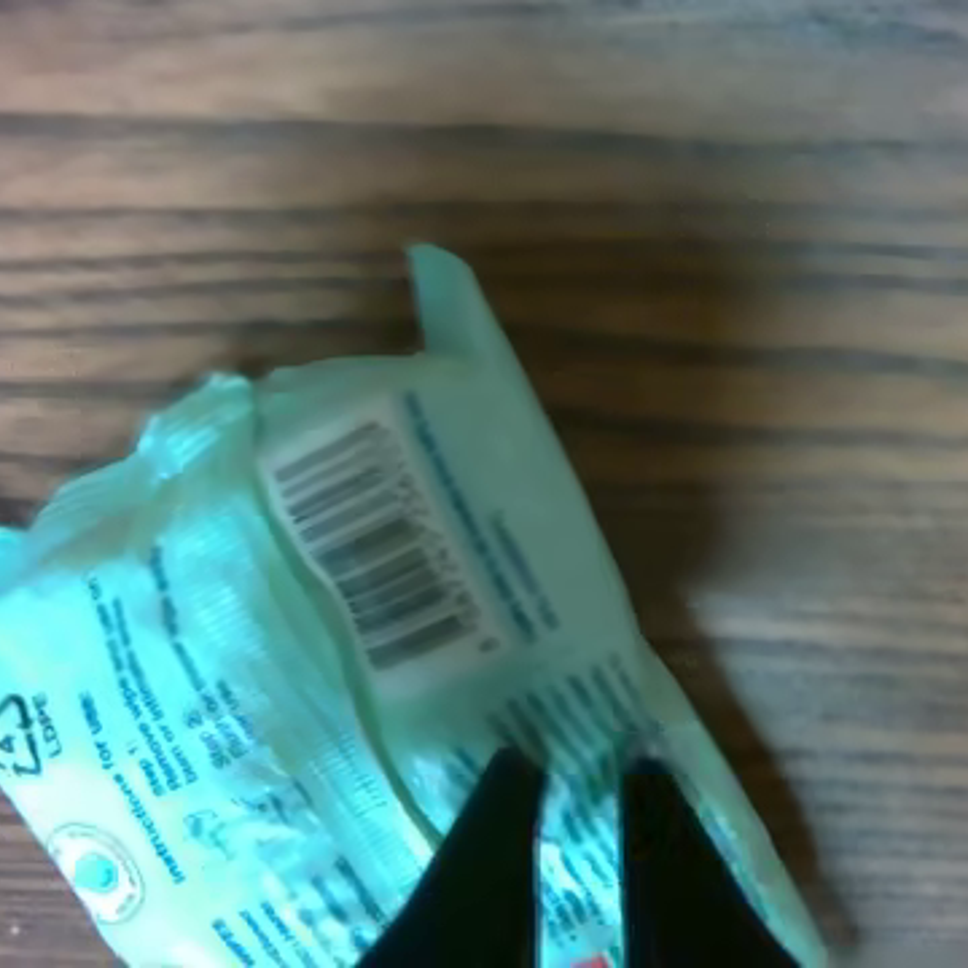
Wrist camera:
Query: Should the camera swing right or left to carry the green packet at 299,609 away from the centre of the view? Return JSON.
Result: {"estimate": "right"}
Query: Is the green packet at 299,609 closer to the right or left edge of the photo? Return JSON.
Result: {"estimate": "left"}
